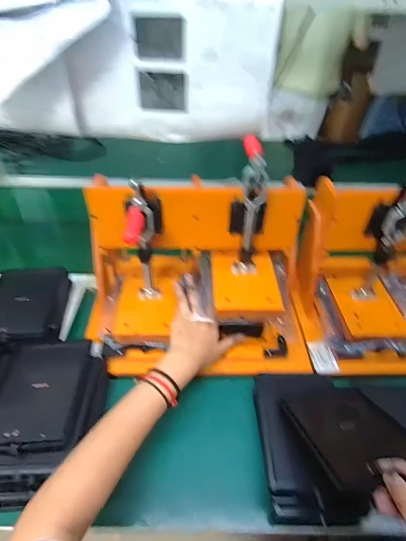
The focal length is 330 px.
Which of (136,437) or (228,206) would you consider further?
(228,206)

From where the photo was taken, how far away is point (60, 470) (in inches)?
12.95

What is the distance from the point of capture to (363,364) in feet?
1.76

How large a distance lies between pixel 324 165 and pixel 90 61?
0.80 m

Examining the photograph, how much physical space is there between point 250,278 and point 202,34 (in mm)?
349

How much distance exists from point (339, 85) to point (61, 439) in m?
2.18

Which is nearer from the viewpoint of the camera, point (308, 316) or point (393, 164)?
point (308, 316)

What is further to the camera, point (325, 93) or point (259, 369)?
point (325, 93)

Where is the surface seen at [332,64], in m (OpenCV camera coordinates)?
(0.711, -1.131, 1.790)

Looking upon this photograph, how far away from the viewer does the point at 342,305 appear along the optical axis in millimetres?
573

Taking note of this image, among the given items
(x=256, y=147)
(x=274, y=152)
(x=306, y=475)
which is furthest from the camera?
(x=274, y=152)

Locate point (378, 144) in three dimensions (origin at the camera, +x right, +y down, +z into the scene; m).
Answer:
(0.571, -0.410, 1.066)

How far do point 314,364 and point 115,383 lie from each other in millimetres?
324

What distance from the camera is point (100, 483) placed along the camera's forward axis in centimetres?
32.5

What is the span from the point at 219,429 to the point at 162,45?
1.795 feet

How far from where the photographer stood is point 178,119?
1.653 ft

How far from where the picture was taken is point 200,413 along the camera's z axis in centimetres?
50.0

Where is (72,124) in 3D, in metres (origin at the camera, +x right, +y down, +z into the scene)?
(-0.197, -0.219, 0.492)

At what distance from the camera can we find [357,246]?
0.55 meters

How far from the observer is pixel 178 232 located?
1.763 feet

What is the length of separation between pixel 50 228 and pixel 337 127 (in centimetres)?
172.0

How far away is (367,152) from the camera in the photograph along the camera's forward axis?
110.5cm

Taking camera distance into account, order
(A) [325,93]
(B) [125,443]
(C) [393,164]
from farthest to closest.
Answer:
1. (A) [325,93]
2. (C) [393,164]
3. (B) [125,443]
